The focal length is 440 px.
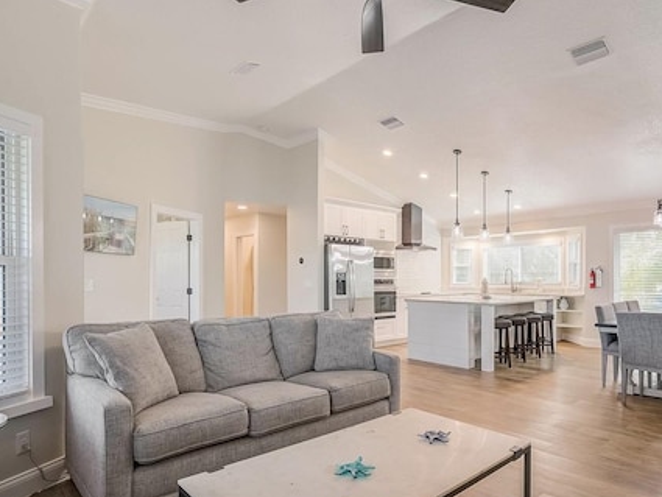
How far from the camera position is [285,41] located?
12.2ft

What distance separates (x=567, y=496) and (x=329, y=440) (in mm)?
1416

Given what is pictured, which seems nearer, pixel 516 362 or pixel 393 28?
pixel 393 28

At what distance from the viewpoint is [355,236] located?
741 cm

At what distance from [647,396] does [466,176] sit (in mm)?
3957

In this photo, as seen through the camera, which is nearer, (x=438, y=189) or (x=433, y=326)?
(x=433, y=326)

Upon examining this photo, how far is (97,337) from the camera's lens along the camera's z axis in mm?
2537

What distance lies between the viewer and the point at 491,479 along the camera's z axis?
247 cm

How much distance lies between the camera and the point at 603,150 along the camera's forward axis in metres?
5.07

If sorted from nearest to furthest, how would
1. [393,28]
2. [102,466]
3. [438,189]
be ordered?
[102,466], [393,28], [438,189]

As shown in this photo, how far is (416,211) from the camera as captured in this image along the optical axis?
8.01 metres

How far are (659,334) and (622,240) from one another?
12.1 ft

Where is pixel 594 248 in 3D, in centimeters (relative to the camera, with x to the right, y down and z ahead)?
(448, -1, 695)

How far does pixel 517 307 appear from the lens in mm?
6373

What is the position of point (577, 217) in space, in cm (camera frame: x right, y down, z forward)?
(432, -55, 722)

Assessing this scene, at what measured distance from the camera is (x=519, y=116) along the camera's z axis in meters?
4.79

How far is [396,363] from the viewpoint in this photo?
132 inches

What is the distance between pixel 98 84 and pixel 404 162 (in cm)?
391

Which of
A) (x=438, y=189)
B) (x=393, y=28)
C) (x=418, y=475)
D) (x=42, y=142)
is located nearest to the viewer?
(x=418, y=475)

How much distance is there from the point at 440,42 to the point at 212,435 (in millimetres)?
3550

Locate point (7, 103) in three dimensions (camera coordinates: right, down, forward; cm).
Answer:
(-177, -79, 280)

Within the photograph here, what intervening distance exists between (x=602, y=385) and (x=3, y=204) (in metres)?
5.34

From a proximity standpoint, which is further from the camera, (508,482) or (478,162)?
(478,162)
